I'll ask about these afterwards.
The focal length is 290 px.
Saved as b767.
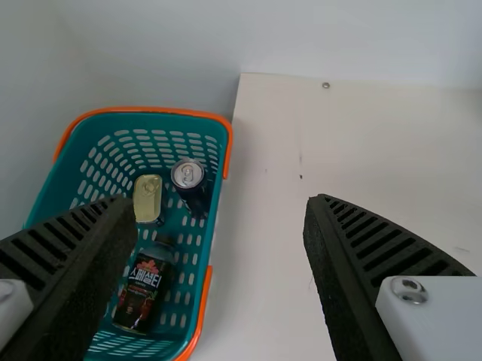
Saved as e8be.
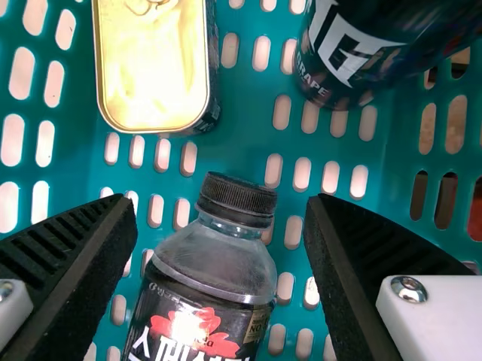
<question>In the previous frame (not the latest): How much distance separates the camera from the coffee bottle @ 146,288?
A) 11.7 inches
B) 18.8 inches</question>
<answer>B</answer>
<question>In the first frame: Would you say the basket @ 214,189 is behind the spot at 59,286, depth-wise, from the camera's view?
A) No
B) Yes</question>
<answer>B</answer>
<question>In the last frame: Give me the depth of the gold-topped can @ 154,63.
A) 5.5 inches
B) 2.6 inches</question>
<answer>A</answer>
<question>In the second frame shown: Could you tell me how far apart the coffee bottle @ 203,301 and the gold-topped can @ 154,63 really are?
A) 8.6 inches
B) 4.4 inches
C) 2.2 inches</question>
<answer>B</answer>
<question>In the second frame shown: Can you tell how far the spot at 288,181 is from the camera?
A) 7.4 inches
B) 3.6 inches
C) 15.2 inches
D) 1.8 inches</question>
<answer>A</answer>
